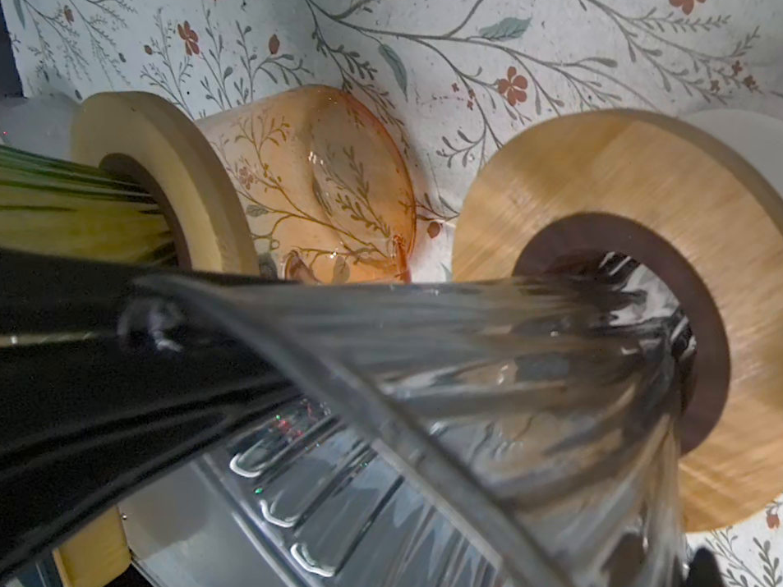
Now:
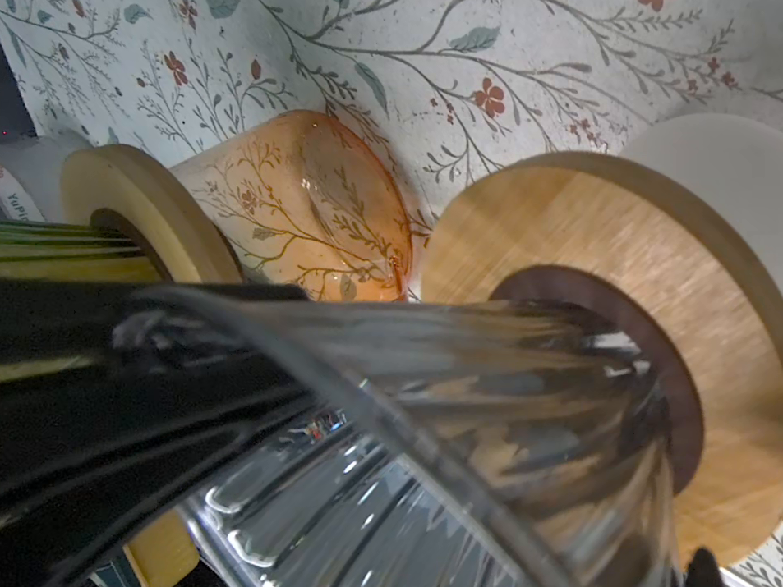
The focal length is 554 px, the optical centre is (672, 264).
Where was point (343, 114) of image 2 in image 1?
[359, 93]
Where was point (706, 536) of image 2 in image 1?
[719, 493]
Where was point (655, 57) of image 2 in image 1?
[681, 56]
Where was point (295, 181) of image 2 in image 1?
[300, 157]
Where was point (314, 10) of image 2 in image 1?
out of view
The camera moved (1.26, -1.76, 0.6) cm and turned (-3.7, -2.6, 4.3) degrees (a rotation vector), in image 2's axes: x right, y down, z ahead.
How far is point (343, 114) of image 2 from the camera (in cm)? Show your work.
In image 1: (359, 93)
Lens distortion: small, but non-square pixels can throw off triangulation
Depth ≈ 28.0 cm
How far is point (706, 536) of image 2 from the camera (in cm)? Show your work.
In image 1: (719, 493)
Lens distortion: small, but non-square pixels can throw off triangulation
Depth ≈ 12.6 cm
